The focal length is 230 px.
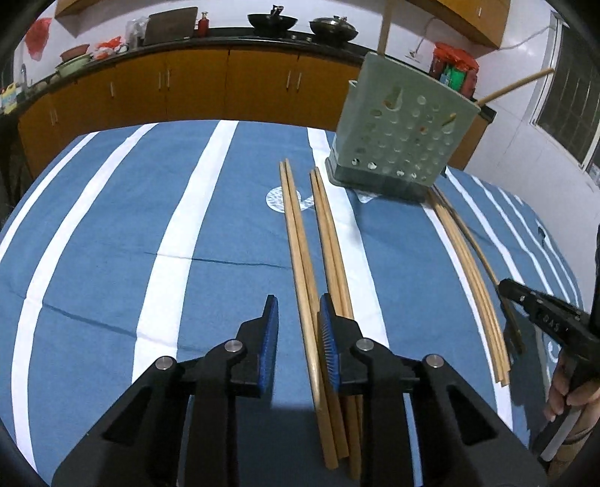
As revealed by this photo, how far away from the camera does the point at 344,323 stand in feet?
0.308

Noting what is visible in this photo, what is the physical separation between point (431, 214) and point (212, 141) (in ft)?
0.938

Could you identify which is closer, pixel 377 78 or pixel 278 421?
pixel 278 421

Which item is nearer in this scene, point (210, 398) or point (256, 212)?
point (210, 398)

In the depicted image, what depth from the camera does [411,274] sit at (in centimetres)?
17.9

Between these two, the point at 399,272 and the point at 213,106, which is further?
the point at 213,106

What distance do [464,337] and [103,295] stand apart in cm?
27.8

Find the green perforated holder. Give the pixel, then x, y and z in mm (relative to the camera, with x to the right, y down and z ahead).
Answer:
[401, 142], at (102, -100, 199)

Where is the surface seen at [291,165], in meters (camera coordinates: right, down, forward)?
(-0.009, -0.086, 0.249)

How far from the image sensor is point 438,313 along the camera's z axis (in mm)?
158

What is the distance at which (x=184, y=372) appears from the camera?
0.065 meters

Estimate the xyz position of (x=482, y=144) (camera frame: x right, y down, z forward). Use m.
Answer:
(1.515, -0.813, 1.331)

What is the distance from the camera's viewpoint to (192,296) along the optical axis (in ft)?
0.436

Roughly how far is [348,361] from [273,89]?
1383 millimetres

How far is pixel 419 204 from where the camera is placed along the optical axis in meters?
0.256

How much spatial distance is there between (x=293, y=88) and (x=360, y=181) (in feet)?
3.904

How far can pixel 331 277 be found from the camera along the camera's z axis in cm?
15.9

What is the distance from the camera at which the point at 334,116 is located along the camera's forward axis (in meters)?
1.261
